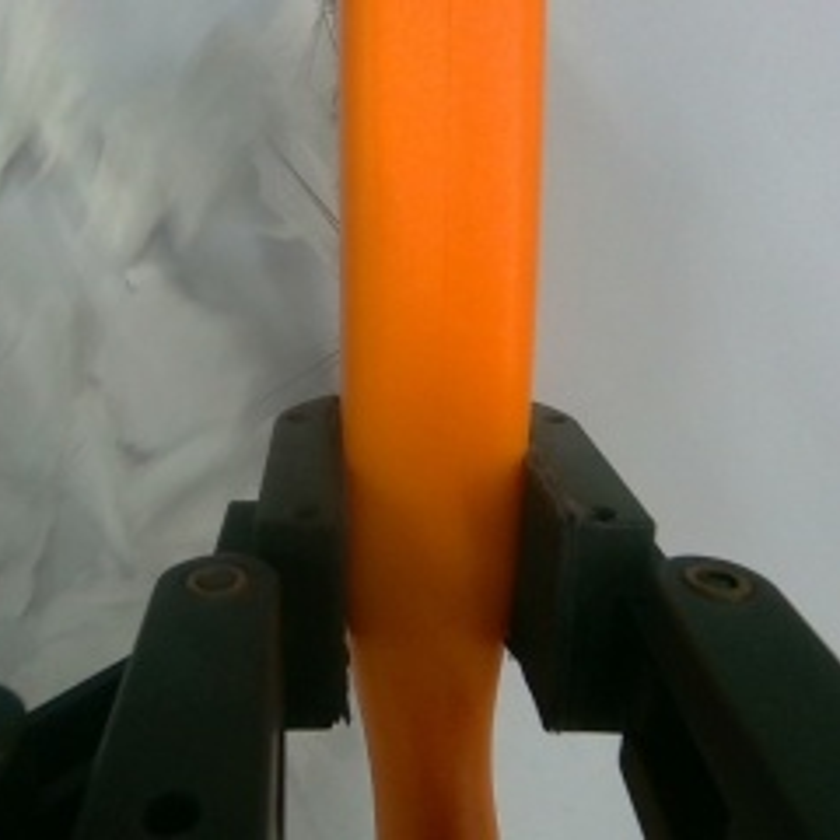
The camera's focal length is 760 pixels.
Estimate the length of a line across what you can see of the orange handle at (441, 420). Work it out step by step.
True size ≈ 2.1 cm
Opposite edges: (344, 420), (526, 420)
Size in the image = 526 - 344 = 182 px
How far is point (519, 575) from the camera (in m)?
0.09
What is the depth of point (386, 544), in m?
0.09
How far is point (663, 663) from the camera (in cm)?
6.7
